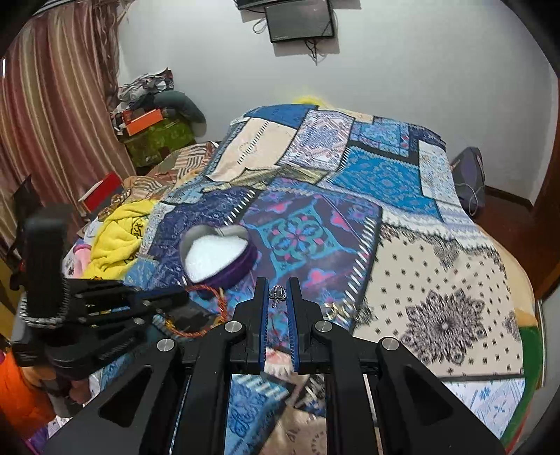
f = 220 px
Operator: What's the as-the-crow-flies distance from the surface at (427, 362) to the surface at (117, 101)? A rough figure will do. Answer in a sentence.
Robot: It's about 246 cm.
Operator: What's the as-the-crow-flies distance from the surface at (313, 326) to the surface at (245, 194)? A rough figure will do. Answer in a sentence.
Robot: It's about 32 cm.
Operator: What's the as-the-crow-flies distance from the surface at (425, 160) to the surface at (160, 130)? A rough figure will do. Answer in a sentence.
Robot: It's about 162 cm.
Operator: Looking at this photo, what's the depth of the surface at (245, 194)? A rough figure will do. Tell me briefly.
Robot: Approximately 37 cm.
Operator: Which lies at the greater depth: the surface at (313, 326) or the surface at (425, 160)? Answer in a sentence.
Robot: The surface at (425, 160) is the farther one.
Operator: From this vantage point, how far off is the surface at (427, 362)? A rough figure will do. Answer in a sentence.
Robot: Its depth is about 14 cm.
Operator: what depth is the surface at (117, 101) at
A rough figure will do. Tell me briefly.
Robot: Maybe 138 cm.
Operator: Is the surface at (256, 91) in excess of 90 cm from the lens? (yes/no)
Robot: yes
